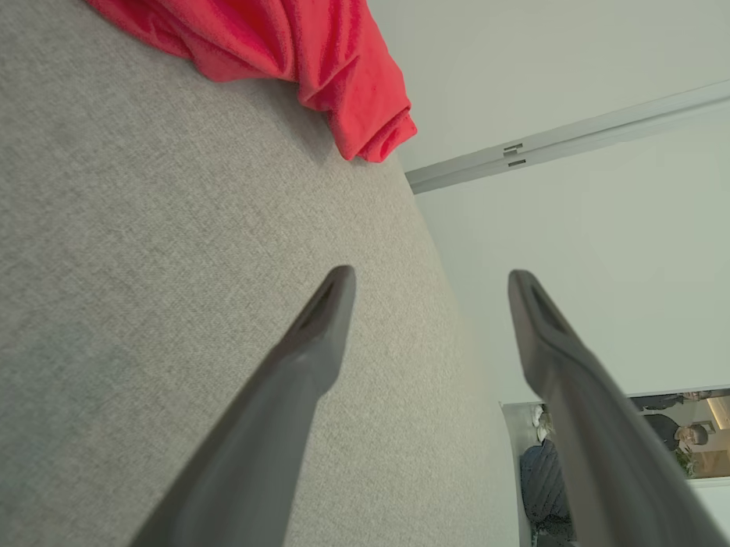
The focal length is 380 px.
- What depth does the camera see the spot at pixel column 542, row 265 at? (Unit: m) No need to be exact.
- approximately 0.85 m
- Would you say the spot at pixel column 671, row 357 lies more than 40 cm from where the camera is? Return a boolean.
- true
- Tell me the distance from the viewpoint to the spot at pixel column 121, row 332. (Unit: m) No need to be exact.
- approximately 0.13 m
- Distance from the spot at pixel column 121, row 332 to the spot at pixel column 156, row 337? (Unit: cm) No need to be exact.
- approximately 1 cm
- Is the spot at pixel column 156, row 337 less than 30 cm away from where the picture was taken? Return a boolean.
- true
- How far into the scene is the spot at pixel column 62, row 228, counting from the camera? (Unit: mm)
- approximately 120 mm
